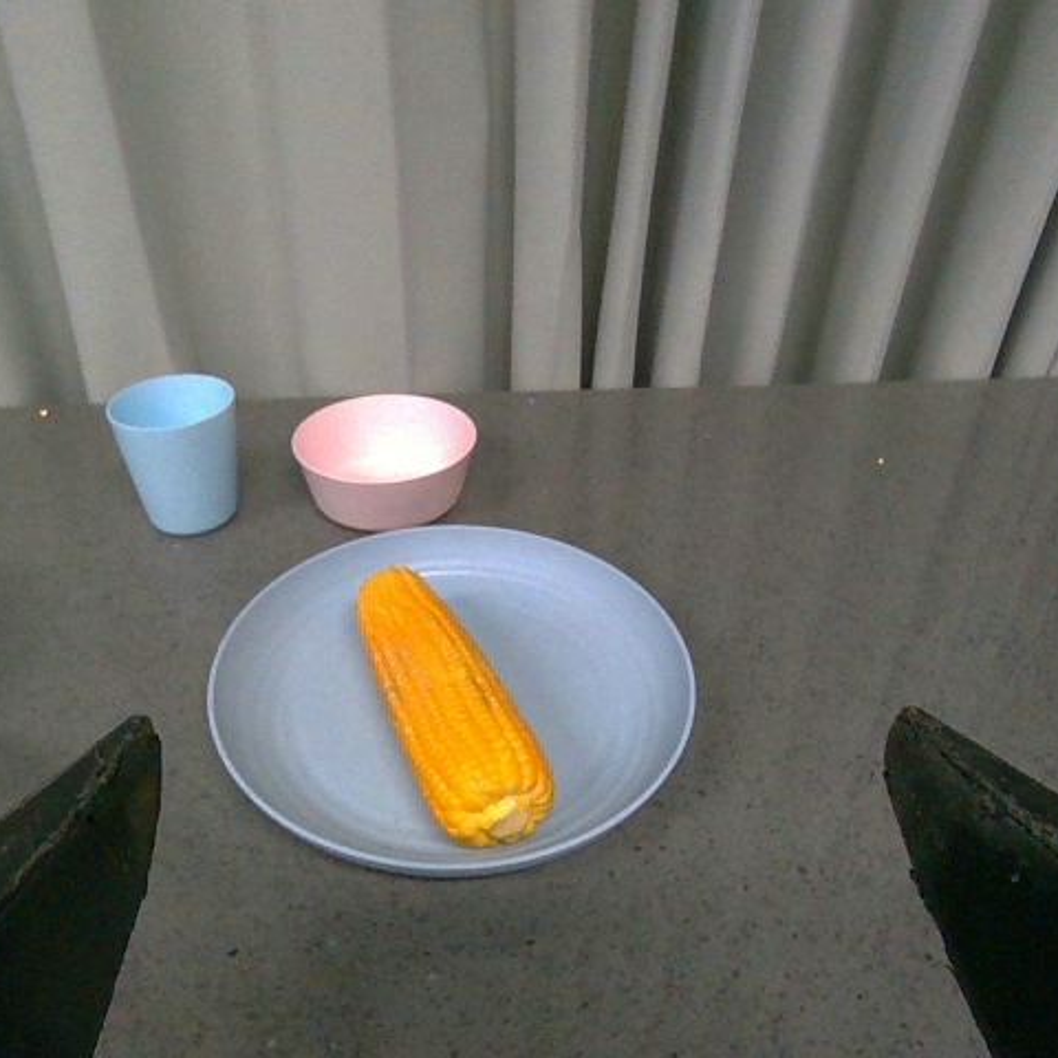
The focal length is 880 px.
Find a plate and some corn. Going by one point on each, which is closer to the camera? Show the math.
Plate: at (591, 660), depth: about 44.5 cm
Corn: at (479, 761), depth: about 34.5 cm
Comparison: 34.5 < 44.5
Answer: corn
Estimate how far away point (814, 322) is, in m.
0.748
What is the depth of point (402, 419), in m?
0.616
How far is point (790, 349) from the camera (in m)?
0.756
